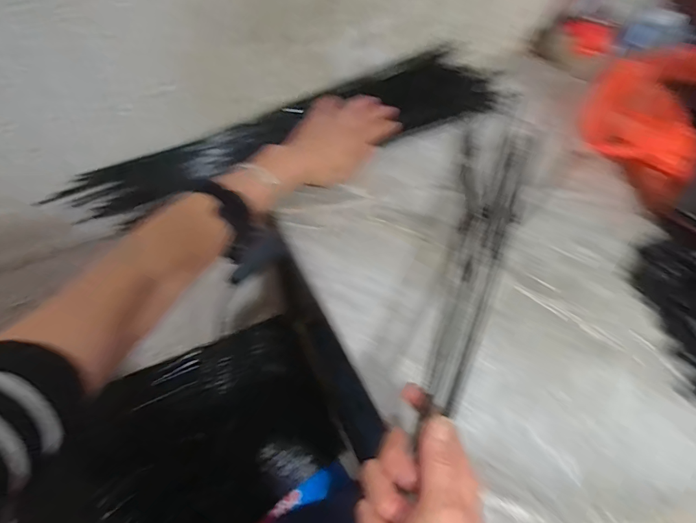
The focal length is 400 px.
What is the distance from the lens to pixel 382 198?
0.503 metres

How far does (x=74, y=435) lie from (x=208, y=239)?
29.77 inches

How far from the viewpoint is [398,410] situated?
372mm

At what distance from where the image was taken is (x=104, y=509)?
851 millimetres

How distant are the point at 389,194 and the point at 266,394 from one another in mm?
695

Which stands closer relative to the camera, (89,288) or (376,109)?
(89,288)

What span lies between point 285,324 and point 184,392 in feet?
0.925

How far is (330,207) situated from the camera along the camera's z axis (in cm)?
48.0

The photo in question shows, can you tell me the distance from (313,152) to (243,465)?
2.671ft

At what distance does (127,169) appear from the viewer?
491 mm

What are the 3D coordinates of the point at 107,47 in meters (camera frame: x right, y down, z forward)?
(-0.240, -0.213, 0.396)

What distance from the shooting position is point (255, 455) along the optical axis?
966 mm

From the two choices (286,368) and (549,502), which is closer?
(549,502)

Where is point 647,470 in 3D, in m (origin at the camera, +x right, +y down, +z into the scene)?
(0.269, 0.188, 0.358)

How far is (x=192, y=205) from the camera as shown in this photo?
34.6cm

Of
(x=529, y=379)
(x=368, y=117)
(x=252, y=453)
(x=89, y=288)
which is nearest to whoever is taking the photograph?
(x=89, y=288)

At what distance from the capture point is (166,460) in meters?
0.912

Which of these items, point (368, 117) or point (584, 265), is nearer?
point (584, 265)

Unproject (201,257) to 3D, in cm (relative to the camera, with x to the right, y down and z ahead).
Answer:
(-13.2, -0.3, 36.0)

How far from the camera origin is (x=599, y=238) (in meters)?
0.479

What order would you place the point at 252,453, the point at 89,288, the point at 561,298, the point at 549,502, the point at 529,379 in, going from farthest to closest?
the point at 252,453, the point at 561,298, the point at 529,379, the point at 549,502, the point at 89,288

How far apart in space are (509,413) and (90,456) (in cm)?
88.8

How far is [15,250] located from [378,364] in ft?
1.626
